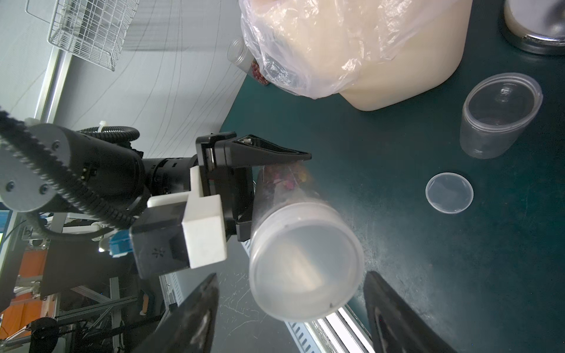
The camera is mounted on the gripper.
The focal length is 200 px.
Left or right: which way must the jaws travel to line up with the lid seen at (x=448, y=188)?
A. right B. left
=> A. right
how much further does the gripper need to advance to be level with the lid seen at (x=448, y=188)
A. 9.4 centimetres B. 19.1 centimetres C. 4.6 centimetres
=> B. 19.1 centimetres
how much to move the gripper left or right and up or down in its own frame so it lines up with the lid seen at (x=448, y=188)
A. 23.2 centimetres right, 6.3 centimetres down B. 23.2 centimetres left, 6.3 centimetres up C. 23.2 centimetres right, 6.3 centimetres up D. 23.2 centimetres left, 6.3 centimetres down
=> A. 23.2 centimetres right, 6.3 centimetres down
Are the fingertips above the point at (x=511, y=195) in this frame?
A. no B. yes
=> A. no
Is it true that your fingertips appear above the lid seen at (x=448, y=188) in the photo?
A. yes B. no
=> B. no
